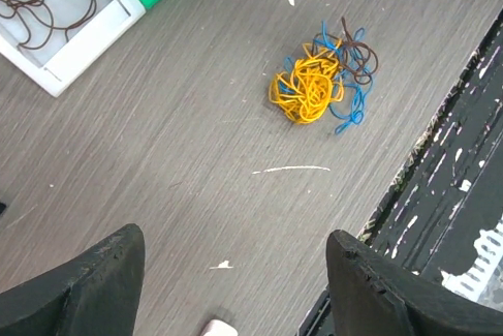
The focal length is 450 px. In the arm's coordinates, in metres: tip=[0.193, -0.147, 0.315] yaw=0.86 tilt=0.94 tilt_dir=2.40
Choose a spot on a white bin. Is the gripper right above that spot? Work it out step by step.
White bin: pixel (77, 50)
Going straight down, the gripper lands at: (225, 216)
Gap right in the image ≈ -0.136 m
Gap up in the image ≈ 0.153 m
Image right, in the arm's axes = (cos(yaw), sin(yaw)) = (cos(0.86), sin(0.86)) = (0.652, 0.758)
Image up, in the arm's axes = (-sin(yaw), cos(yaw)) = (-0.758, 0.652)
Move = gap right × image right + gap up × image up = -0.136 × (0.652, 0.758) + 0.153 × (-0.758, 0.652) = (-0.205, -0.003) m
Target = tip + move = (0.193, -0.147) + (-0.205, -0.003) = (-0.012, -0.150) m
Distance to move = √((-0.205)² + (-0.003)²) = 0.205 m
Lined up (within 0.02 m)? 0.205 ≥ 0.02, so no
